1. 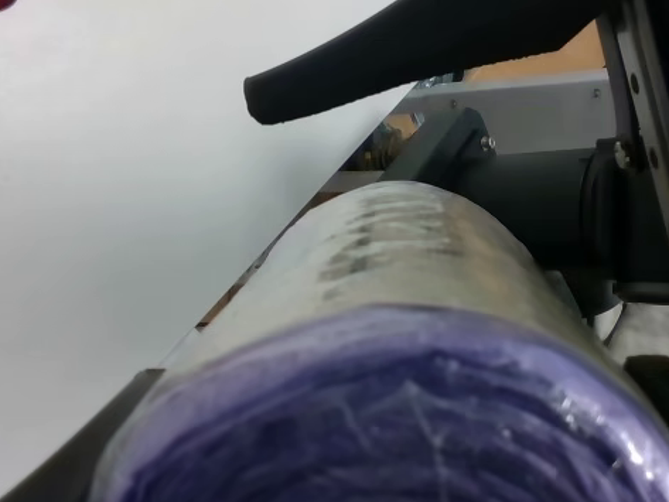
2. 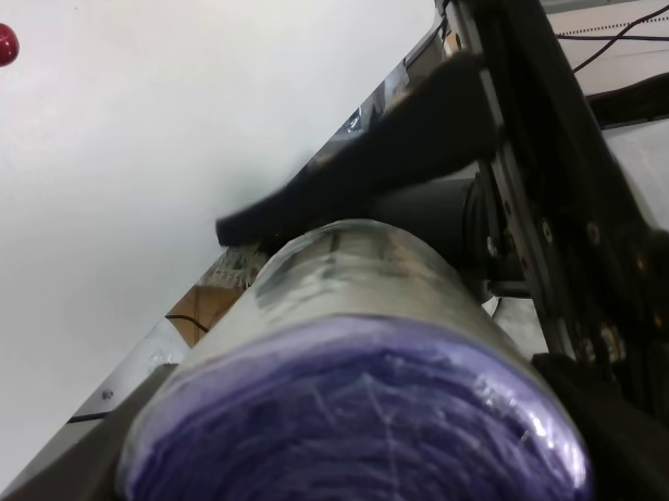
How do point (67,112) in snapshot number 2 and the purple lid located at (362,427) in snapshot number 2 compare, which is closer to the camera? the purple lid located at (362,427) in snapshot number 2
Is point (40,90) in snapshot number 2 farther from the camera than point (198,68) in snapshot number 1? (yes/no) no
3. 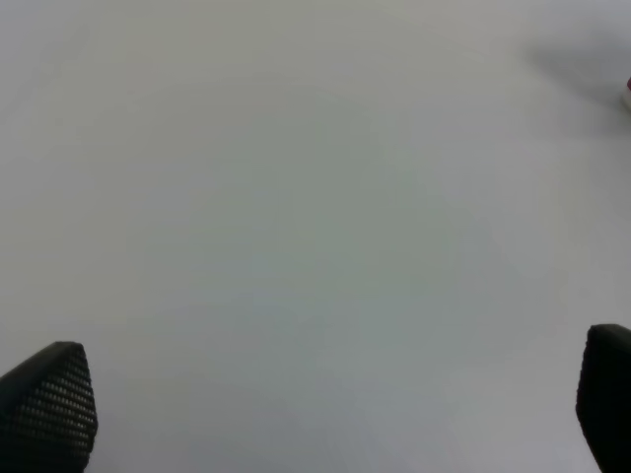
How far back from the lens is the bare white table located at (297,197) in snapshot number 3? 44.5 cm
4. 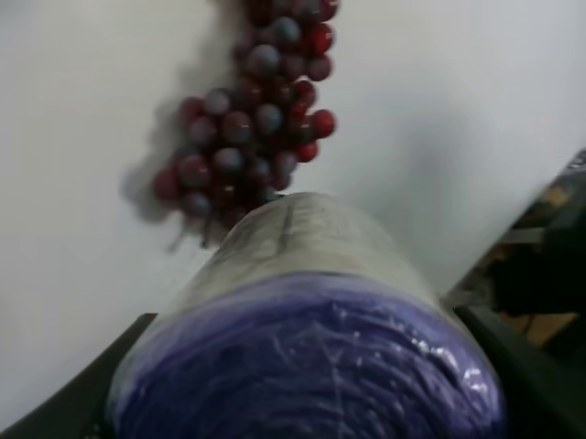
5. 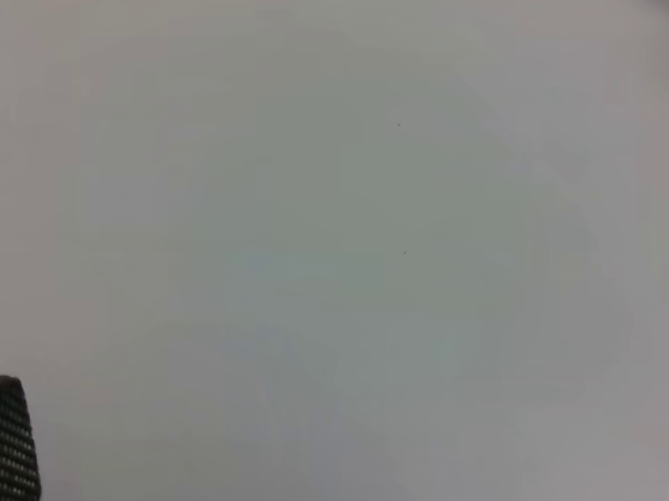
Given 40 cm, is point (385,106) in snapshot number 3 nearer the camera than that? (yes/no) no
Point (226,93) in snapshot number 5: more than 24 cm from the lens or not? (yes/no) yes
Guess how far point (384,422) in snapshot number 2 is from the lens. 7.3 cm
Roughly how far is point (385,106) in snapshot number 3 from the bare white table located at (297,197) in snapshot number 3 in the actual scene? 12.0 cm
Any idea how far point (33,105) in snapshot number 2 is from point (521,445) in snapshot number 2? 33.7 cm
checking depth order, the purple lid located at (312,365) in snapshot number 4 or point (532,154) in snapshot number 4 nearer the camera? the purple lid located at (312,365) in snapshot number 4
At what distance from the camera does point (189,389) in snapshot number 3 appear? 36.3 cm
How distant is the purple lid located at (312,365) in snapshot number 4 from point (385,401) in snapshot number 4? 1.1 cm
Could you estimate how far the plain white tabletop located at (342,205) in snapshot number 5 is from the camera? 43.5 cm
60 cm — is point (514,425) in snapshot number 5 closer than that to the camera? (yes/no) yes
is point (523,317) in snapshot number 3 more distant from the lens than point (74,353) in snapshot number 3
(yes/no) yes
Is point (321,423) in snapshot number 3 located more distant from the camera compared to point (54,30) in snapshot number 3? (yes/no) no
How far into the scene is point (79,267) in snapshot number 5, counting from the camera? 40.7 cm
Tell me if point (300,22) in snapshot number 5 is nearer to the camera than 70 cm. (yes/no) yes
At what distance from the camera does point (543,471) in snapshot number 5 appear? 36.7 cm
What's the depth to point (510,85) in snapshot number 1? 86.9 cm
